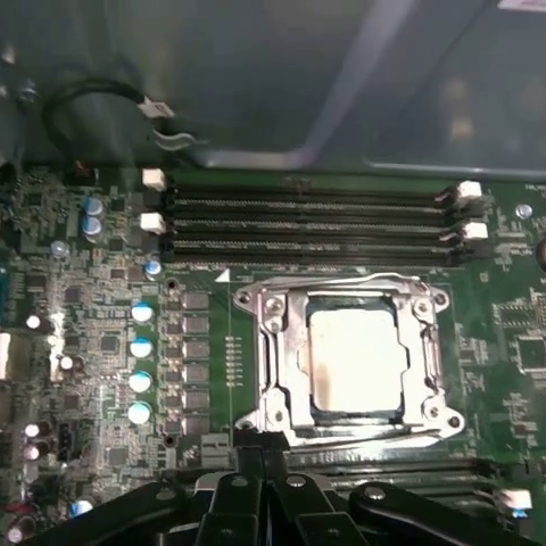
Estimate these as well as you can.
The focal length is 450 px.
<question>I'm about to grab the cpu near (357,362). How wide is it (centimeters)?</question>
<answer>4.5</answer>
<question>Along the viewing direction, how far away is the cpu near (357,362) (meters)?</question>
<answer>0.197</answer>
